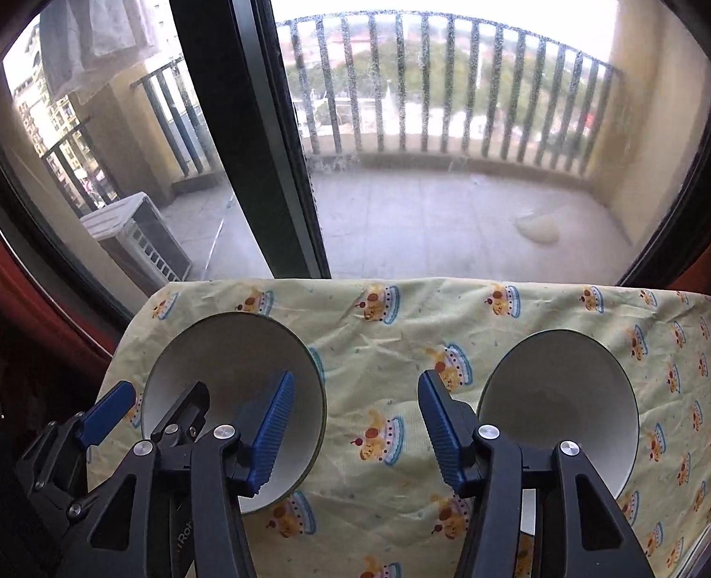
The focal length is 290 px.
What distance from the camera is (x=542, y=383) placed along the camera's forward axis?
0.152m

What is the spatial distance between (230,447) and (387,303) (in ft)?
0.637

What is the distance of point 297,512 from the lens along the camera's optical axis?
0.503 feet

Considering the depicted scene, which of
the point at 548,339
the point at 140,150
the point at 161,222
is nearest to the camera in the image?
the point at 548,339

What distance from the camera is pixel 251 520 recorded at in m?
0.148

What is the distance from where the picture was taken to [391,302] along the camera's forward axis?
24.8 cm

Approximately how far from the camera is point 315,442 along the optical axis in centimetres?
12.8

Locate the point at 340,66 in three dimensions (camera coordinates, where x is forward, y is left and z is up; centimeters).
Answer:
(27.1, 1.8, 27.0)

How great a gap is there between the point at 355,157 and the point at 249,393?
34.6 cm

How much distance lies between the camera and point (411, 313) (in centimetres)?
24.0

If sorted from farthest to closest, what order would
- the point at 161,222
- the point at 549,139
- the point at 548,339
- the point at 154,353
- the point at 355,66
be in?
the point at 161,222 > the point at 549,139 > the point at 355,66 > the point at 154,353 > the point at 548,339

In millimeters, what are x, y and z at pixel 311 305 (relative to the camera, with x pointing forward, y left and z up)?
(255, 39, -14)

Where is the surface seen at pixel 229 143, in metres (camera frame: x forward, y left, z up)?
(0.278, 0.145, 0.170)

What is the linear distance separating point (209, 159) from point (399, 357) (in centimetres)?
222.3

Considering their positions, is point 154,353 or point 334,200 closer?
point 154,353

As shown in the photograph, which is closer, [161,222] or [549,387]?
[549,387]

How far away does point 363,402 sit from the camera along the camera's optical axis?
20.1 centimetres

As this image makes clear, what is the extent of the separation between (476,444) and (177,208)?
7.381 ft

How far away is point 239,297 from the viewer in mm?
266

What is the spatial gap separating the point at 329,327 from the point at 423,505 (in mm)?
161

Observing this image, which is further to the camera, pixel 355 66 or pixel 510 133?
pixel 510 133

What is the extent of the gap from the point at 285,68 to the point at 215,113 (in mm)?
102

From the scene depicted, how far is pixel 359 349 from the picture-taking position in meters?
0.227
